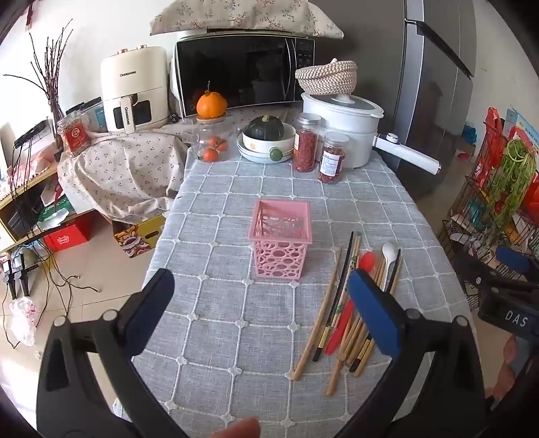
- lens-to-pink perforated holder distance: 26.6 centimeters
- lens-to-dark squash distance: 51.0 centimeters
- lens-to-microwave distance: 51.7 centimeters
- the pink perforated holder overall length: 11.6 centimeters
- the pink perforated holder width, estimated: 7.5 centimeters
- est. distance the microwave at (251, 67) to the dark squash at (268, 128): 22.5 centimeters
